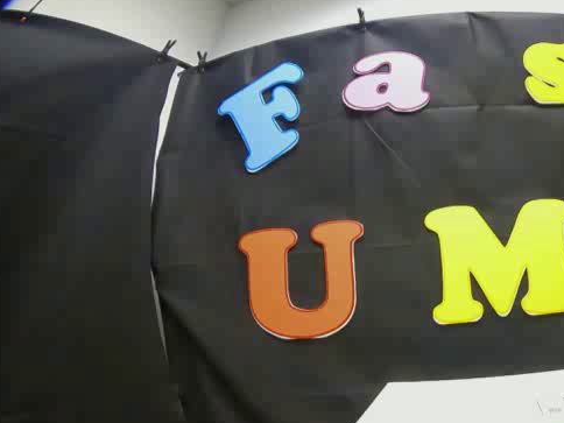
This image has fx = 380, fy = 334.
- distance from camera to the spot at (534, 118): 0.712 metres
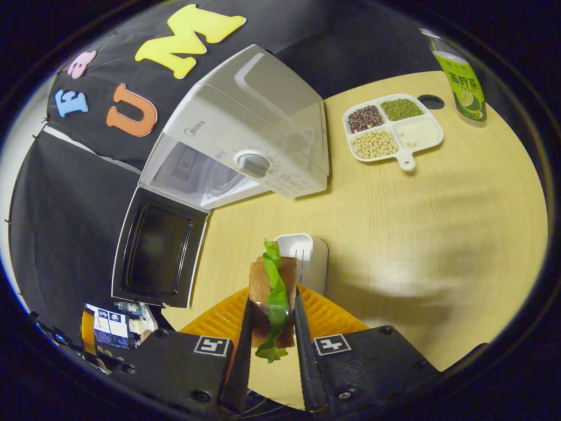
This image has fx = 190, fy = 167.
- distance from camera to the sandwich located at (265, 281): 0.122 metres
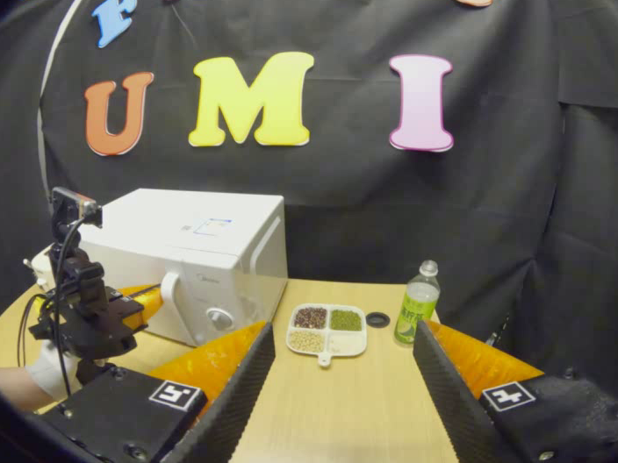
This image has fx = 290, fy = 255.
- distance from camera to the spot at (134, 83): 0.650 metres
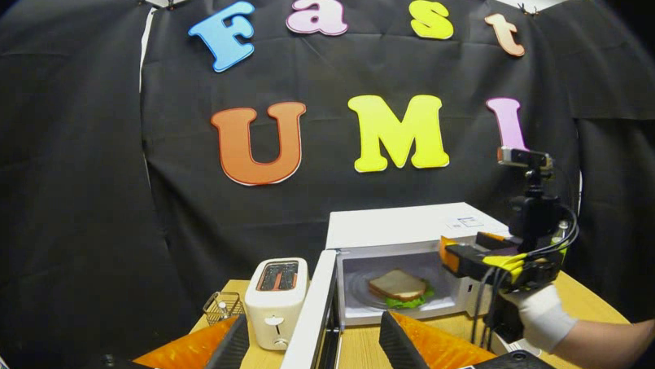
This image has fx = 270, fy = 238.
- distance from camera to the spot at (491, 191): 0.800 metres
